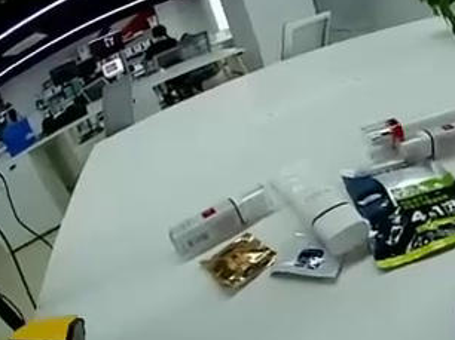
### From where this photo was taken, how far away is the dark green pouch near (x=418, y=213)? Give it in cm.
28

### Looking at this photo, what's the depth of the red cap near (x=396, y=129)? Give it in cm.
37

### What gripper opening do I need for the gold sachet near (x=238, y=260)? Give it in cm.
6

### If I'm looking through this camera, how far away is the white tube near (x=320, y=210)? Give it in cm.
29

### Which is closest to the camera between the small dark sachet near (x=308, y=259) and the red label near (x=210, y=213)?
small dark sachet

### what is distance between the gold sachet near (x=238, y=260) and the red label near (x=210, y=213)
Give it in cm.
7

